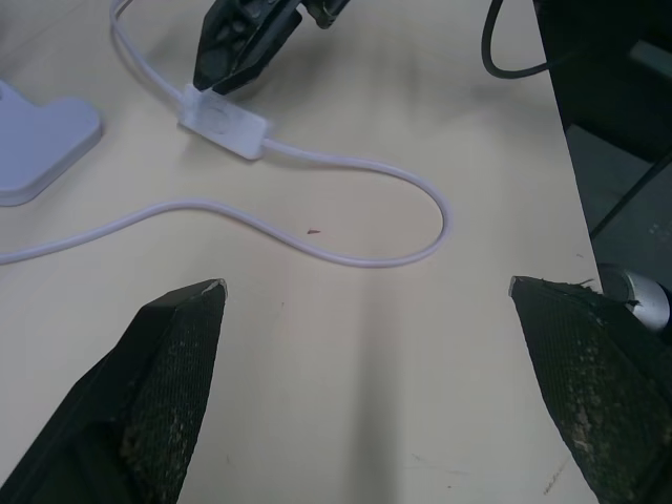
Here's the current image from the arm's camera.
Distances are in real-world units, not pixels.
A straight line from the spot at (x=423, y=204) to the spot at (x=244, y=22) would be 0.14 m long.
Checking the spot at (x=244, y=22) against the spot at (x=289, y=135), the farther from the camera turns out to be the spot at (x=289, y=135).
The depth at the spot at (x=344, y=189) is 0.24 m.
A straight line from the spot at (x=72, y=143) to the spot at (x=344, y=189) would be 0.14 m long.
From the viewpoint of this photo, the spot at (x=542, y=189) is 0.26 m away.
